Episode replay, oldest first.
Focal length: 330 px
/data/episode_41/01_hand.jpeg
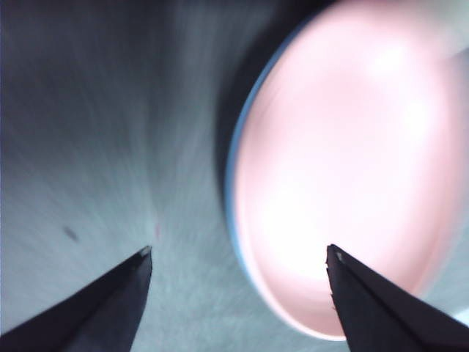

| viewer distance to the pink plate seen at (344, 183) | 22.8 centimetres |
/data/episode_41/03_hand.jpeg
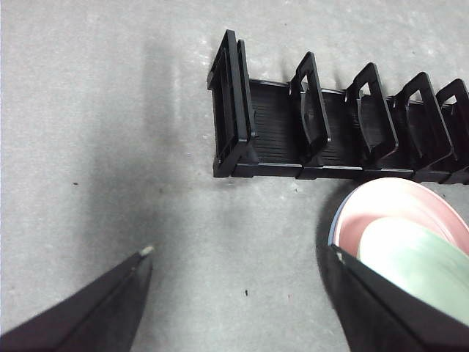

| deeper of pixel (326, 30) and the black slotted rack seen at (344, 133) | Pixel (326, 30) |
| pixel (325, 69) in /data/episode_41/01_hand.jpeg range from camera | 19.9 centimetres |
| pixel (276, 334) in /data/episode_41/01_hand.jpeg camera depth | 23.2 centimetres |
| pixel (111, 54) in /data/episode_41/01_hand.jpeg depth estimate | 15.9 centimetres |
